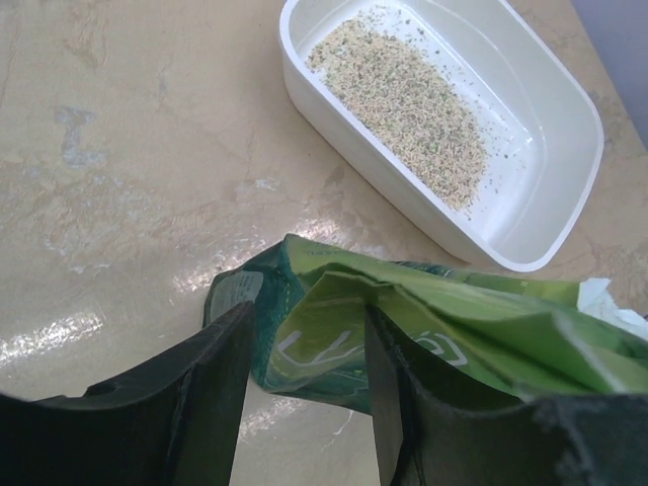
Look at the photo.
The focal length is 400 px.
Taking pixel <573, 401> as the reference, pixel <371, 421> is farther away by 33.7cm.
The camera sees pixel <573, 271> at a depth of 50.8cm.
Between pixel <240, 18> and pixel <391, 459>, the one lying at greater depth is pixel <240, 18>.
